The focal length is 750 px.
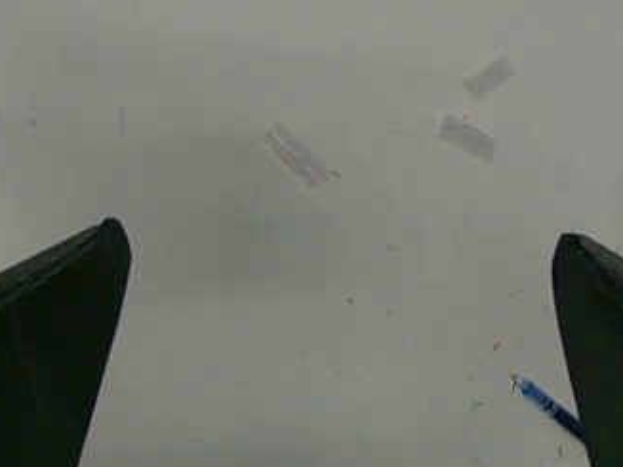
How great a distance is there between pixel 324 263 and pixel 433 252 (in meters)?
0.075

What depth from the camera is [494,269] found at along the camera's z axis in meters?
0.480

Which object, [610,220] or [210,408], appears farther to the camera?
[610,220]

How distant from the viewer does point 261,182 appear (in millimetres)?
427

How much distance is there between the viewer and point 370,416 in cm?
42.8

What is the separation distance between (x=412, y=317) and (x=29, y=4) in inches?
10.85

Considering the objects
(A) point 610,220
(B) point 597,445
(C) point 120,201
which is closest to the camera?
(B) point 597,445

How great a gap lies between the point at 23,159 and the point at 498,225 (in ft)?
0.948

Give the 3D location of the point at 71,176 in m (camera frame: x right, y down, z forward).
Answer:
(-0.122, -0.030, 0.388)

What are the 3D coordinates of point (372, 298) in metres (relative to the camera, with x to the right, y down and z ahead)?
(0.036, 0.037, 0.442)

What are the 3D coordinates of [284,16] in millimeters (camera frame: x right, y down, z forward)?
(-16, -134, 453)

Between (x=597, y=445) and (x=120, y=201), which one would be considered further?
(x=120, y=201)

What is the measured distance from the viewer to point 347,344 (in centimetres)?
43.1

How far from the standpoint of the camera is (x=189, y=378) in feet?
1.291

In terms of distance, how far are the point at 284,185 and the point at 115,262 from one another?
29.0 cm

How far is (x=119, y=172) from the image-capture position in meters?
0.397

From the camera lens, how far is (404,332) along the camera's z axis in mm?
446

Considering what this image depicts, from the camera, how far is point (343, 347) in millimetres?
429

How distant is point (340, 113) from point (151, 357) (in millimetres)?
180

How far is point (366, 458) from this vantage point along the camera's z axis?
0.424 metres

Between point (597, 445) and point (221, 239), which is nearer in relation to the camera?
point (597, 445)

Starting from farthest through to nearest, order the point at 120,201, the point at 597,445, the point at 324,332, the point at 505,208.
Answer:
the point at 505,208, the point at 324,332, the point at 120,201, the point at 597,445

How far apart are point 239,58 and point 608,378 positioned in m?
0.353
